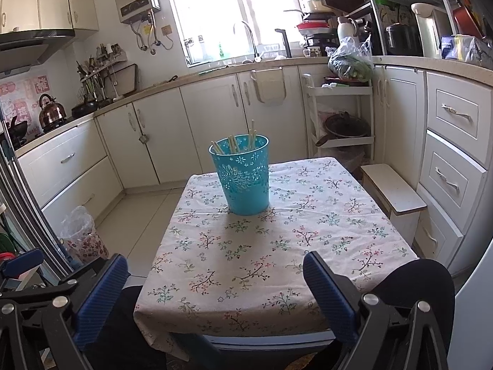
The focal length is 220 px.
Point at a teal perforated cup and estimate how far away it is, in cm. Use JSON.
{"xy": [243, 175], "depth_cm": 44.3}
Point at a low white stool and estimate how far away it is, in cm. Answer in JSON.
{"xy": [392, 192], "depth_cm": 64.8}
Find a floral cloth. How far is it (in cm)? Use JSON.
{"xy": [304, 234], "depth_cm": 40.1}
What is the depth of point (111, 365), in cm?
22.8
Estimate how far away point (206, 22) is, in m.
1.415
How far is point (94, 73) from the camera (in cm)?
156.3
